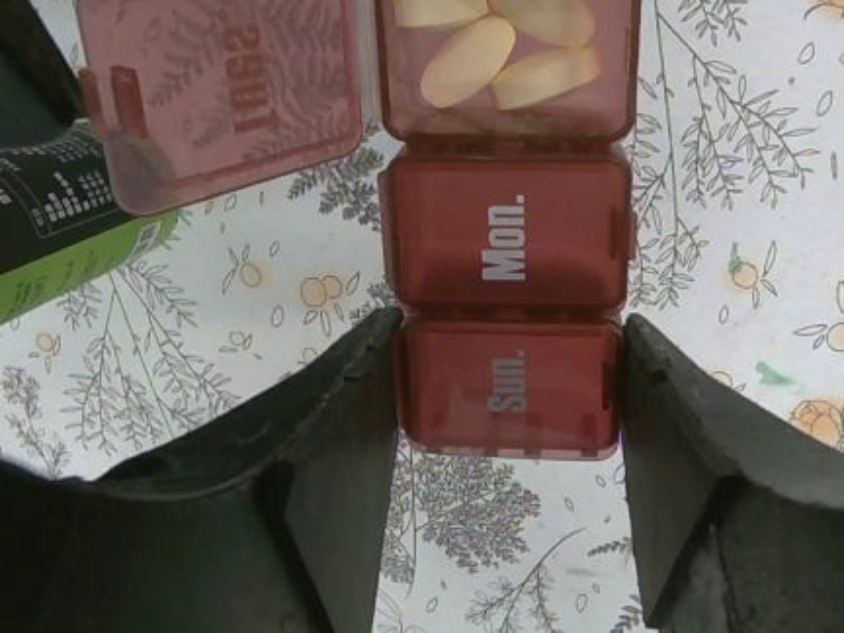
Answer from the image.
Q1. hey which is further back, the red pill box near <501, 389> or the lid near <227, 77>
A1. The red pill box

Q2. Please, the length of the red pill box near <501, 389> in meters? A rough figure will do.
A2. Approx. 0.04 m

